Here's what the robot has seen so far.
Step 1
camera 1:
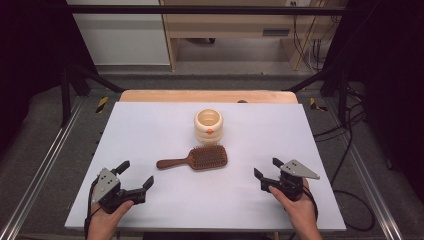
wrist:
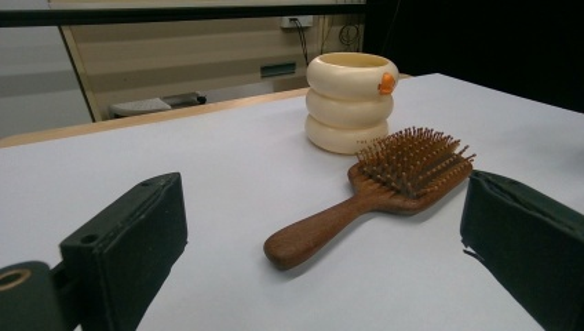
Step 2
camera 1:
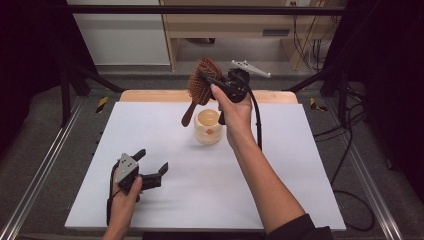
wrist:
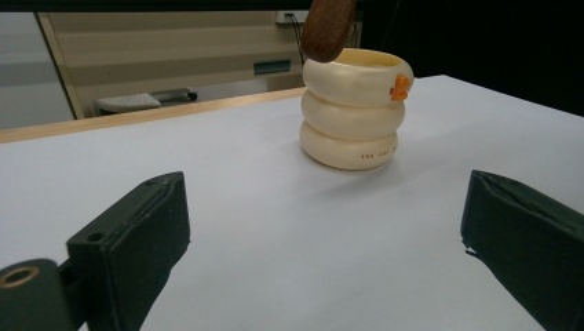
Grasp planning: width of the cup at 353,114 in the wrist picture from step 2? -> 94 millimeters.
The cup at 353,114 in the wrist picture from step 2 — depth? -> 260 millimeters.
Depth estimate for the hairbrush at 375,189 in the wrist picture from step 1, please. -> 262 millimeters.
